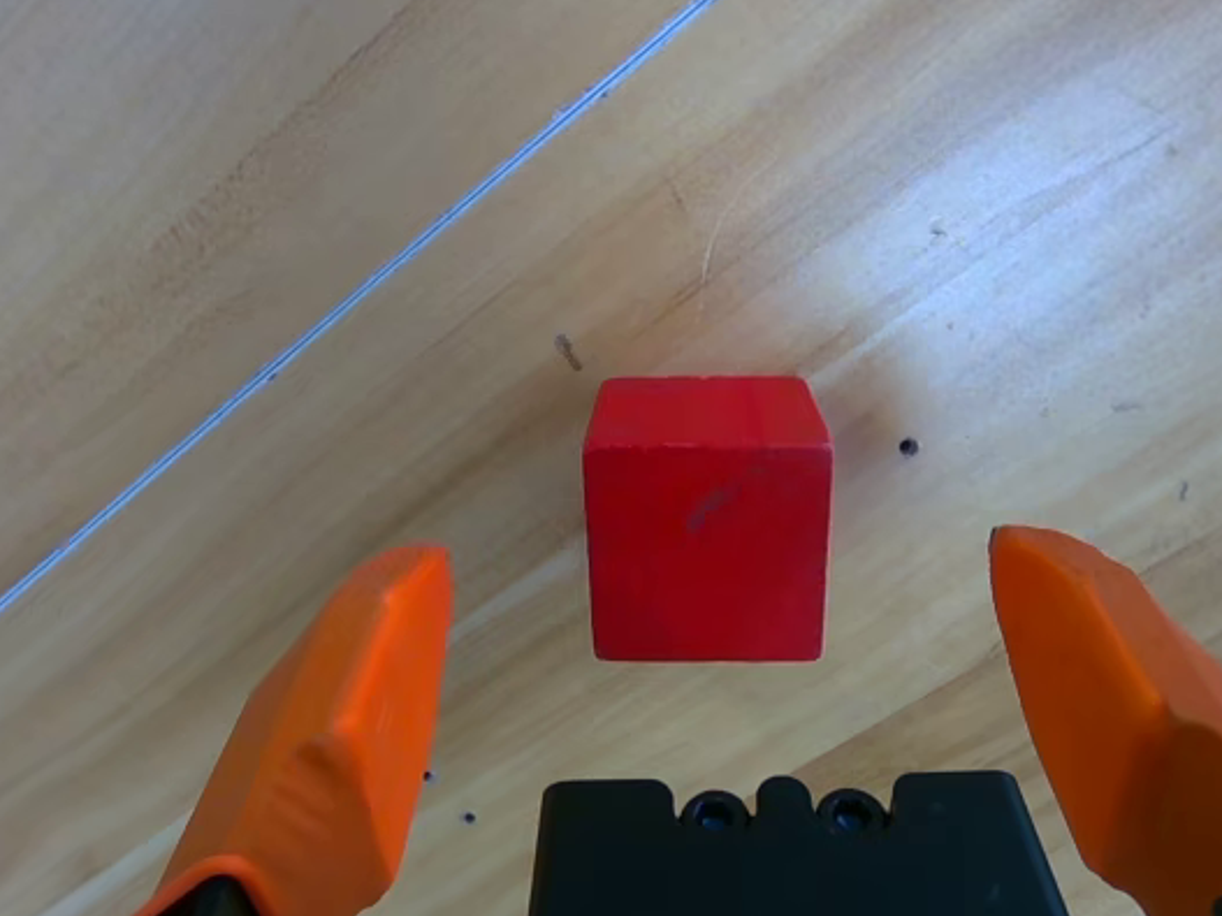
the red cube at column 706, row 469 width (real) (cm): 3.9
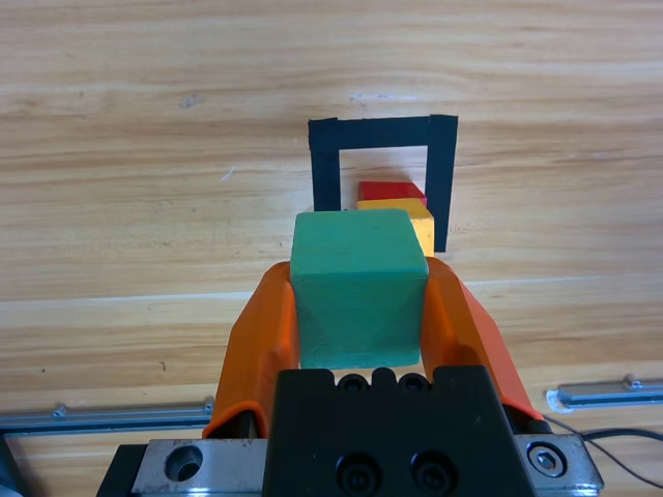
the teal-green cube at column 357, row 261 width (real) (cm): 3.9
